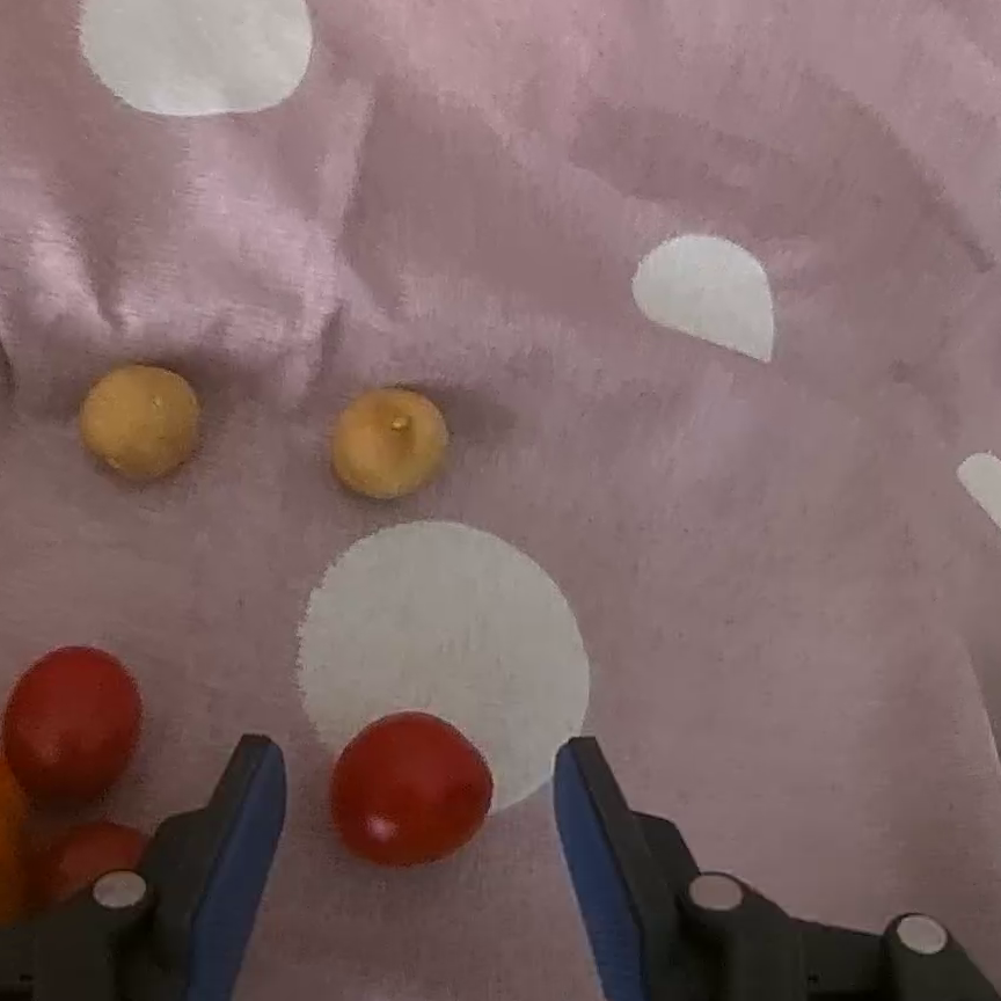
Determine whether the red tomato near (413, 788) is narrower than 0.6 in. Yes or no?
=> no
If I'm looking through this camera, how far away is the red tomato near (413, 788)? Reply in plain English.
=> Looks like 4.7 in.
